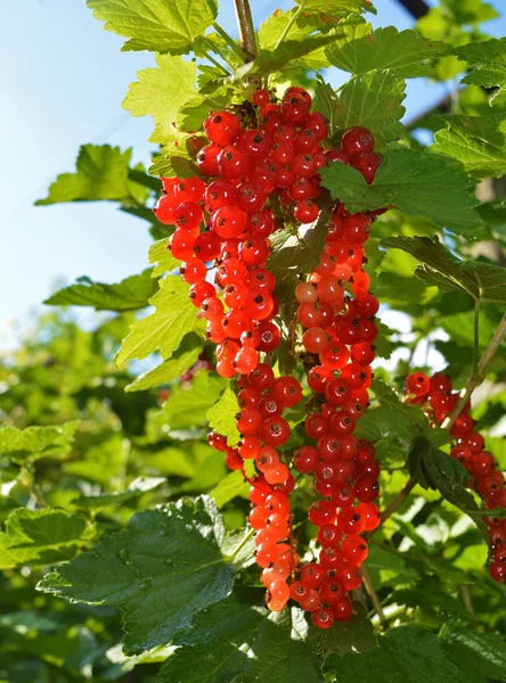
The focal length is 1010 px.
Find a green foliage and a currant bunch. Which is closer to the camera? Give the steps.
Green foliage: at (154, 573), depth ≈ 28.7 cm
Currant bunch: at (250, 306), depth ≈ 25.9 cm
Depths: 25.9 < 28.7
Closer: currant bunch
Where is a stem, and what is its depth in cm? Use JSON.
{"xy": [476, 336], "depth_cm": 29.2}
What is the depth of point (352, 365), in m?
0.279
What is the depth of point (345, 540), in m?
0.275
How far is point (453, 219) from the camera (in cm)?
24.9
